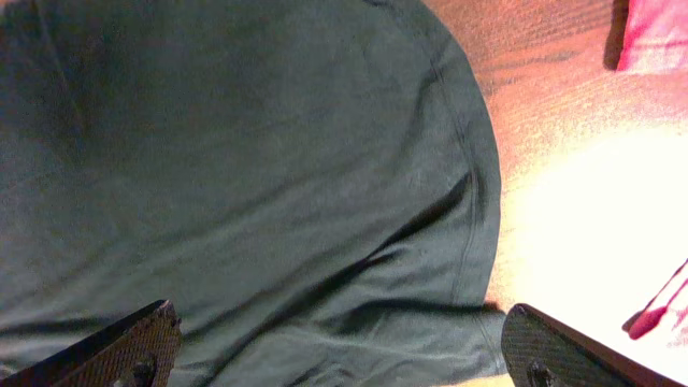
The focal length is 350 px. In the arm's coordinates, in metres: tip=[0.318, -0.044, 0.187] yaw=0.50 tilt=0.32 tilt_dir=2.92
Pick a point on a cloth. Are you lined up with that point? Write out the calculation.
Cloth: at (249, 176)
Going straight down, the gripper lands at: (401, 183)
Error right in the picture: about -0.135 m
Error up in the picture: about -0.001 m
Picture right, in the arm's axes = (cos(yaw), sin(yaw)) = (cos(0.50), sin(0.50)) = (0.878, 0.479)
Picture up, in the arm's axes = (-sin(yaw), cos(yaw)) = (-0.479, 0.878)
Move = error right * picture right + error up * picture up = -0.135 * (0.878, 0.479) + (-0.001) * (-0.479, 0.878) = (-0.118, -0.066) m
Goal = tip + move = (0.318, -0.044) + (-0.118, -0.066) = (0.200, -0.110) m
Length of the move = sqrt((-0.118)^2 + (-0.066)^2) = 0.135 m
Lined up (within 0.02 m)? 0.135 >= 0.02, so no
